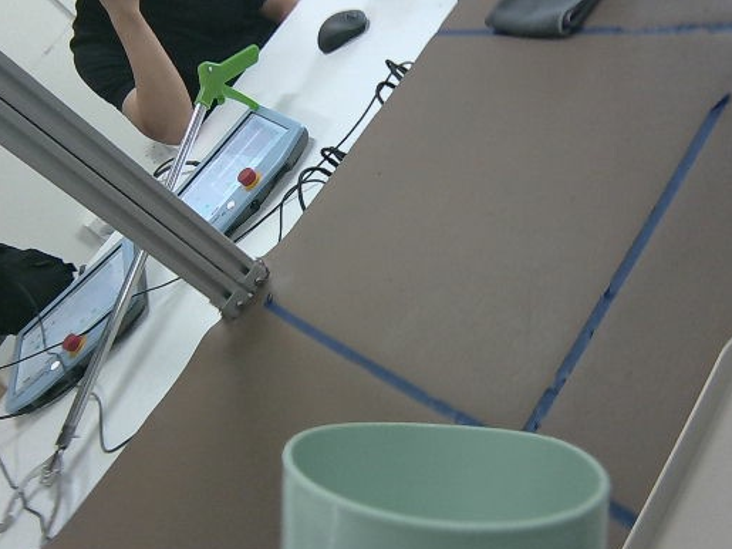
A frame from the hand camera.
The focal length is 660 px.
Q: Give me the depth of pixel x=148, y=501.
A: 64.6 centimeters
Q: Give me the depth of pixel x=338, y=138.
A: 103.0 centimeters
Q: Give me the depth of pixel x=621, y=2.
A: 65.4 centimeters
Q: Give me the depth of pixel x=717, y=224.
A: 45.8 centimeters
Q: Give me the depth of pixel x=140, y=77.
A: 132.3 centimeters
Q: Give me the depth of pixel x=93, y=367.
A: 96.7 centimeters
